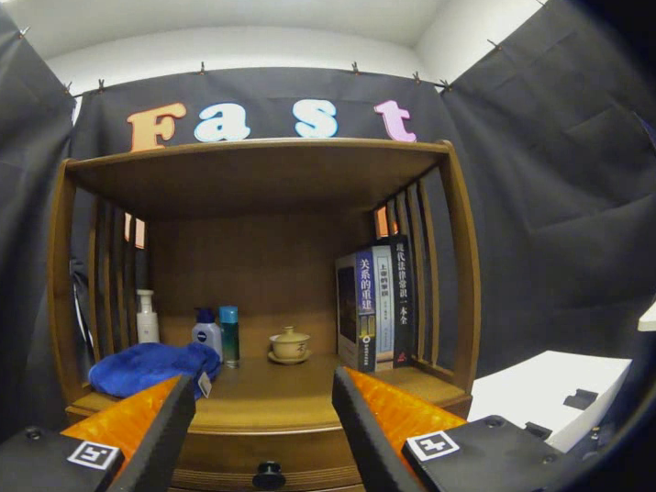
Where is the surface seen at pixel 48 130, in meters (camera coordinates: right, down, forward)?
(-1.231, -0.654, 0.827)

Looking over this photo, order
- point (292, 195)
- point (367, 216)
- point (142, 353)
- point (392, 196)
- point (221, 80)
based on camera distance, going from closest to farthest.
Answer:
point (142, 353), point (292, 195), point (392, 196), point (367, 216), point (221, 80)

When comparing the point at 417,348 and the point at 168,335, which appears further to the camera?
the point at 168,335

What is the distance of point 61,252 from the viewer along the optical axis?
28.7cm

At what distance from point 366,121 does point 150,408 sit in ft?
5.233

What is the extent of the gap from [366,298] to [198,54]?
6.392 ft

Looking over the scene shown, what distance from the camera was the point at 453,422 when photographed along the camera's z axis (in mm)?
88

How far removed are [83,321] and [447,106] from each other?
7.956ft

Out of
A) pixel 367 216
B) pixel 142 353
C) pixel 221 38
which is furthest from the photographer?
pixel 221 38

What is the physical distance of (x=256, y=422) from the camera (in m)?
0.307

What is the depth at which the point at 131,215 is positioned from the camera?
0.543 metres

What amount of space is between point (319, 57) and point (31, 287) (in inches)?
82.87

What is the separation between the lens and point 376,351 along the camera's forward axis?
1.671 feet

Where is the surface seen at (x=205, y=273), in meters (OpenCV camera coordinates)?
(-0.284, 0.075, 0.655)

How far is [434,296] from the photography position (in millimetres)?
476

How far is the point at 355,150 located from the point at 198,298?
0.506 meters

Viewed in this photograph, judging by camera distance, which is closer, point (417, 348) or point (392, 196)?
point (417, 348)

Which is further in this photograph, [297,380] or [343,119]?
[343,119]

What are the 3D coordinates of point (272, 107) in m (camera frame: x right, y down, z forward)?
(-0.241, -0.791, 1.335)

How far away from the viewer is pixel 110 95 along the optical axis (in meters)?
1.170

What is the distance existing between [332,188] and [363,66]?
165.7cm

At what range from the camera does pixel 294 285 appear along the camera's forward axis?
694 millimetres

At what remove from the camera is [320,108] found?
1393mm
